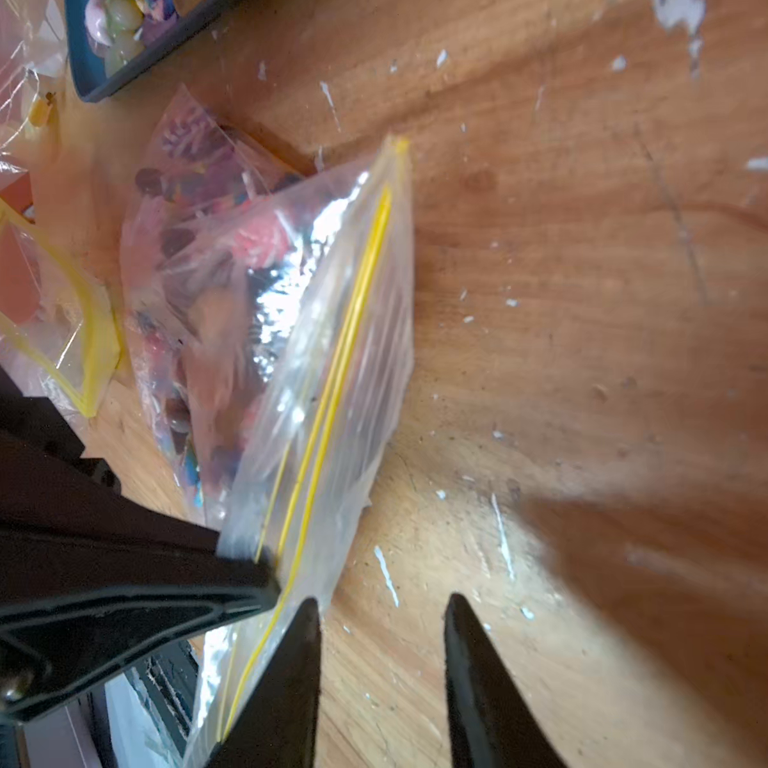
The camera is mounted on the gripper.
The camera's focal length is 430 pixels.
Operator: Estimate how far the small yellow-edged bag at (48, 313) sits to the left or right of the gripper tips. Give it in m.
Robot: Left by 0.253 metres
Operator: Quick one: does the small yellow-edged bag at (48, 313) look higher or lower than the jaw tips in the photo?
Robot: Higher
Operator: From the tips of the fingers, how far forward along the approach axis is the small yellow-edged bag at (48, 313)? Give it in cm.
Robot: 24.0 centimetres
